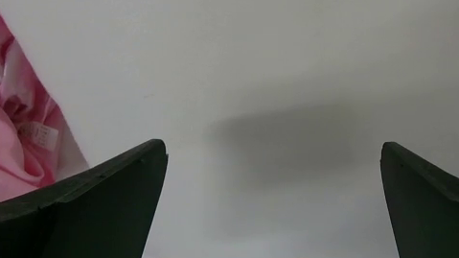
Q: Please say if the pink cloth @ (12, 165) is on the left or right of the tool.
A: Left
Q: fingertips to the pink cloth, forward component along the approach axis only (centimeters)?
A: 7.4 centimeters
